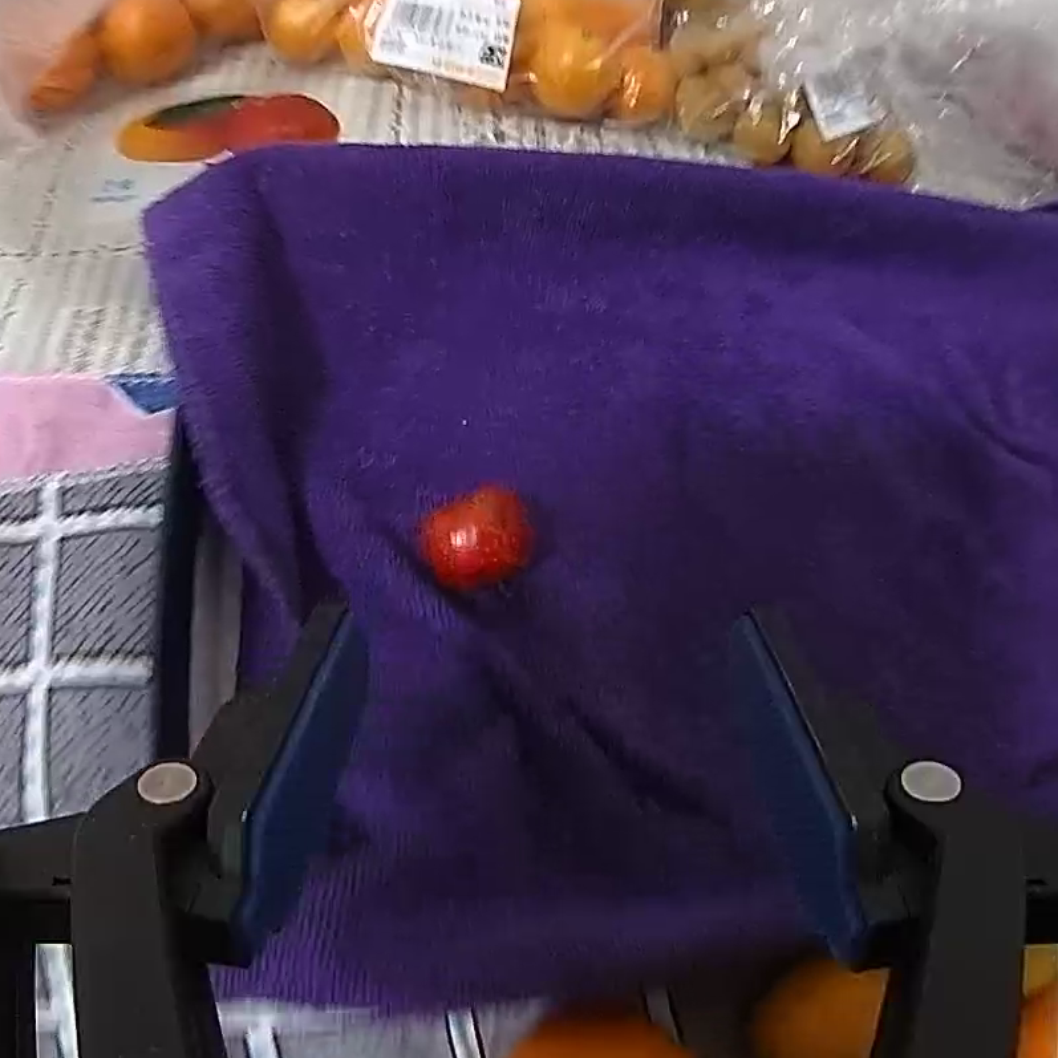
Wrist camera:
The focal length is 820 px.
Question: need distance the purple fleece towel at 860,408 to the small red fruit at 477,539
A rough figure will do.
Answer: 13cm

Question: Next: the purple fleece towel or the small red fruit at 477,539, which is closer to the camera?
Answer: the small red fruit

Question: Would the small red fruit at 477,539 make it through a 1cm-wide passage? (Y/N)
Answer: N

